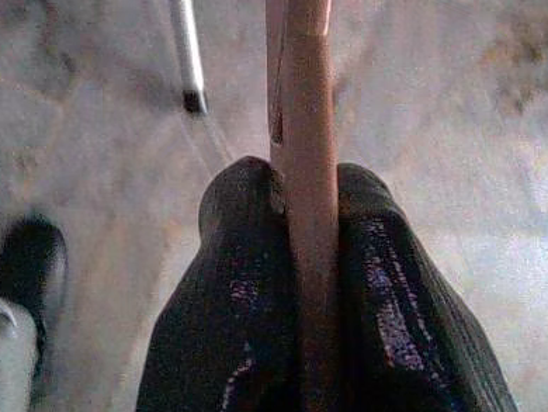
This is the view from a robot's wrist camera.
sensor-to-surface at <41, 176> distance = 60.8 cm
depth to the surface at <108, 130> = 62.4 cm
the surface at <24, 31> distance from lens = 59.8 cm
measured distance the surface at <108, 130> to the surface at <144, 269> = 16.0 cm
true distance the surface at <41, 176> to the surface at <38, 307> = 13.8 cm
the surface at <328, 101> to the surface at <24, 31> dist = 61.8 cm
